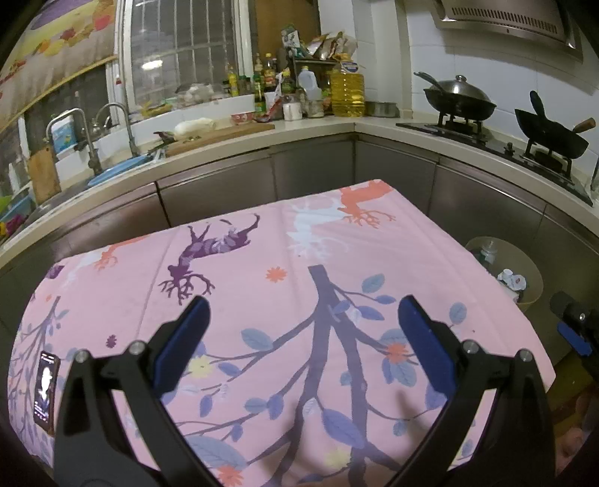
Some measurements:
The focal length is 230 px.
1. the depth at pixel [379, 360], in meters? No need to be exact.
Pixel [379, 360] sits about 0.22m away.
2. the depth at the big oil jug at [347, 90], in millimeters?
Approximately 930mm.
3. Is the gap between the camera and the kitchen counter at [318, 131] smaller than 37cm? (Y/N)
N
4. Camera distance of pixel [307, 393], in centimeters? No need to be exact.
20cm.
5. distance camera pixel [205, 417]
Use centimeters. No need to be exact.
I'd say 17cm.
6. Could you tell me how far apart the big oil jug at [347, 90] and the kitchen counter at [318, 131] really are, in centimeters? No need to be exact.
About 40cm, straight-line.
